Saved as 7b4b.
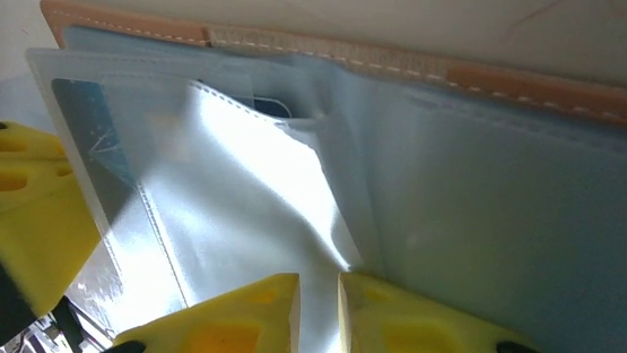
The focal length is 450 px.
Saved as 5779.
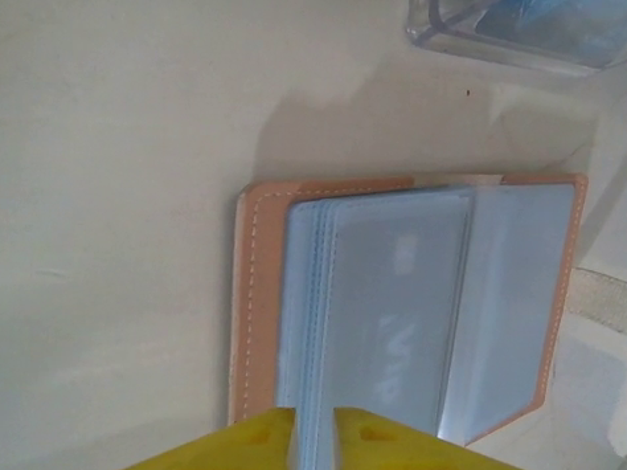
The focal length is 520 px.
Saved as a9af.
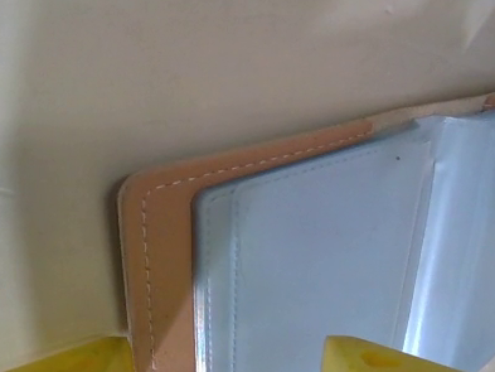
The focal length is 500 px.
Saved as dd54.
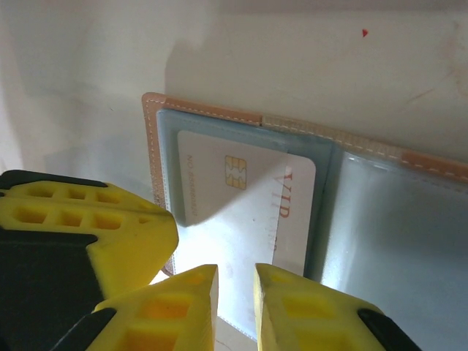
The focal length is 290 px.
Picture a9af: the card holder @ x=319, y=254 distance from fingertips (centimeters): 3.0
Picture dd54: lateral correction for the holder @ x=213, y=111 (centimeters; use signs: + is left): +0.9
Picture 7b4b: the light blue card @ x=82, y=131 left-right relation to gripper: left
